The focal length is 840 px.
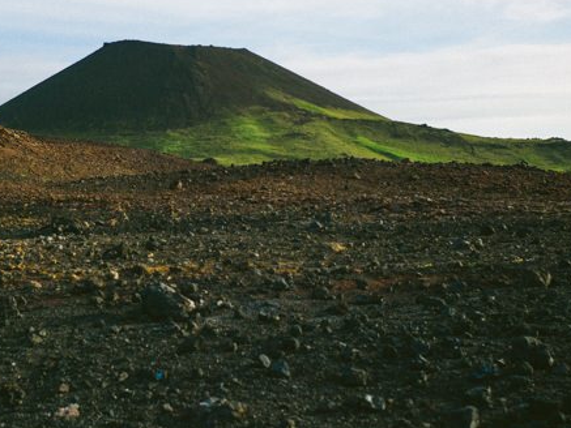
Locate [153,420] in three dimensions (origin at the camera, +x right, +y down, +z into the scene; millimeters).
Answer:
(-961, 1507, 6066)

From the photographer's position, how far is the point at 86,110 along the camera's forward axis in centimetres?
6724

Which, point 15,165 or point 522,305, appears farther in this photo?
point 15,165

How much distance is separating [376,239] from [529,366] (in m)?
6.54

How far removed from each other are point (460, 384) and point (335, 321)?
192cm

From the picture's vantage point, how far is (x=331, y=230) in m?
14.3

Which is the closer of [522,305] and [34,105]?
[522,305]

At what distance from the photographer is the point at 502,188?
20.5 meters

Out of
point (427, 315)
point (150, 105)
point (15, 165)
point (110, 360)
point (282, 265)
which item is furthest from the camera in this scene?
point (150, 105)

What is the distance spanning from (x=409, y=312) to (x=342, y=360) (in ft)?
5.67

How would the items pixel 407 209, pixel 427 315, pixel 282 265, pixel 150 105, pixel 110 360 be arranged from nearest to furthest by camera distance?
1. pixel 110 360
2. pixel 427 315
3. pixel 282 265
4. pixel 407 209
5. pixel 150 105

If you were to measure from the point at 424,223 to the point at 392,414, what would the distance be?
8477 mm

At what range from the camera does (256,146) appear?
5446 cm

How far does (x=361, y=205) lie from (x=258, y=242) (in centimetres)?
446

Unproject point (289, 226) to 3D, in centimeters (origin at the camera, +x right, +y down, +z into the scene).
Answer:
(5, 22, 1493)

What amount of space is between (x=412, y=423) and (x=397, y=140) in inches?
2223

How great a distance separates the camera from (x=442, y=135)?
63418 millimetres

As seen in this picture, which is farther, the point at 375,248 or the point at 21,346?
the point at 375,248

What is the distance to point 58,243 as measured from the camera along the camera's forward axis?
526 inches

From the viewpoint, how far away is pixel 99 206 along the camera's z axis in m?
18.2

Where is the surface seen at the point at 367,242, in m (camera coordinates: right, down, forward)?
(1.23, 0.43, 13.18)

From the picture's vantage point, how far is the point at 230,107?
222 ft

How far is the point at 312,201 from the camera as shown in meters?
18.3
